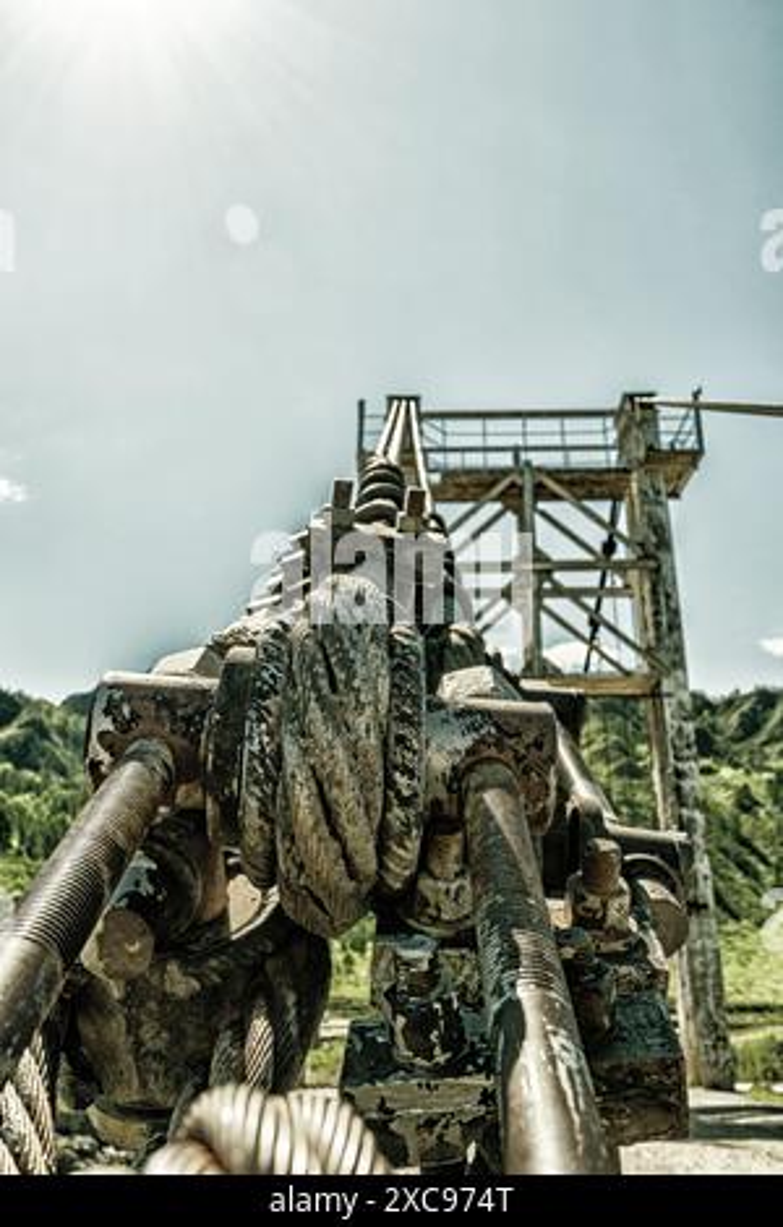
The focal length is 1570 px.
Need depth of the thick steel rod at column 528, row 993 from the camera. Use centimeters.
The depth is 133.2 centimeters.
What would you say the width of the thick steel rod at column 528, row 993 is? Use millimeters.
The thick steel rod at column 528, row 993: about 67 millimeters.
